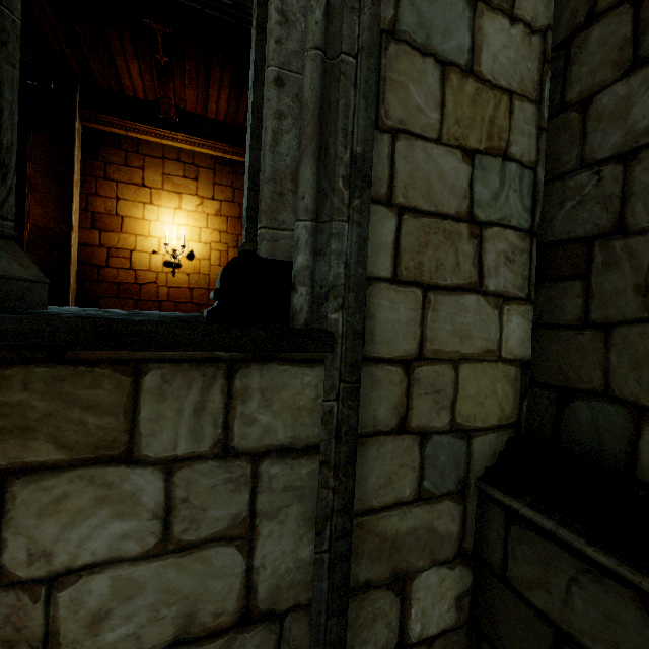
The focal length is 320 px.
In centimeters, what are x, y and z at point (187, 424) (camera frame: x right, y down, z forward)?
(-49, 36, 117)

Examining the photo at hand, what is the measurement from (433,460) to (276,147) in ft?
5.39

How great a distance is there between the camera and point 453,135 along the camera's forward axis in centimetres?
157

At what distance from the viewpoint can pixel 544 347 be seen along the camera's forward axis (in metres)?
1.78

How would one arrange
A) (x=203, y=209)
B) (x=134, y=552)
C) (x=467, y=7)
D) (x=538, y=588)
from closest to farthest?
(x=134, y=552) < (x=538, y=588) < (x=467, y=7) < (x=203, y=209)

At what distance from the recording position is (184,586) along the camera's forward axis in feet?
3.89

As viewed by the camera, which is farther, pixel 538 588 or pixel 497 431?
pixel 497 431

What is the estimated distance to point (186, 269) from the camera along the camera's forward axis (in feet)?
24.7

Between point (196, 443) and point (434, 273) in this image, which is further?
point (434, 273)

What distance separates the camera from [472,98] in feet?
5.28

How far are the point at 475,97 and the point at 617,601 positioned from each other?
2184 millimetres

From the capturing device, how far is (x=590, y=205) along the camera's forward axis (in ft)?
5.24

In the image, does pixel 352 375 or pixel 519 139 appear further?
pixel 519 139

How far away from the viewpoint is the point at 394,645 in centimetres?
157

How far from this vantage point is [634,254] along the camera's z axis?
1428mm

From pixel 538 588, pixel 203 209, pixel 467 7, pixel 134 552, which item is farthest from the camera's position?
pixel 203 209

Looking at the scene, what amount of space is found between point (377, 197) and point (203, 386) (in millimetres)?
1067

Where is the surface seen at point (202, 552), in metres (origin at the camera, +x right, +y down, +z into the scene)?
(-0.46, 0.85, 1.21)

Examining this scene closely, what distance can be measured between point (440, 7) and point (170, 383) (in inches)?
80.2

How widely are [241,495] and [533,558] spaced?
51.7 inches

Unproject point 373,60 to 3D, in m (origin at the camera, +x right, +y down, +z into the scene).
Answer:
(0.20, -1.08, 1.32)

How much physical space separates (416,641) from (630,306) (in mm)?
1889

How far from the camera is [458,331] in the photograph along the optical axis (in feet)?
5.37
